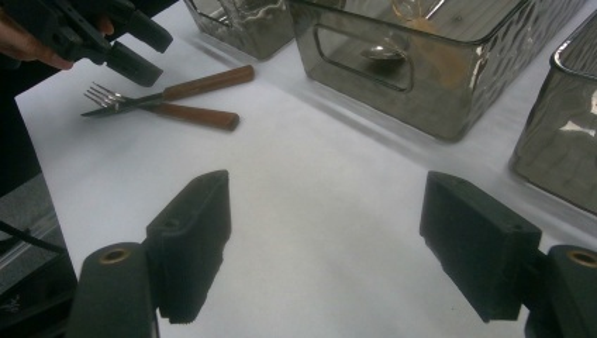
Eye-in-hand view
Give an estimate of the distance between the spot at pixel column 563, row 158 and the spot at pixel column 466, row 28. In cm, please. 17.0 cm
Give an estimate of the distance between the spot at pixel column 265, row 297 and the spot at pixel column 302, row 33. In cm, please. 19.4 cm
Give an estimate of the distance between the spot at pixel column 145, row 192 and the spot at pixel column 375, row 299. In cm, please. 19.4 cm
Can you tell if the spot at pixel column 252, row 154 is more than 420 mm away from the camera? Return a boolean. false
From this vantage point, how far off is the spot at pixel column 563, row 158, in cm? 14.8 cm
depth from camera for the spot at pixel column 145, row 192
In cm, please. 25.0 cm
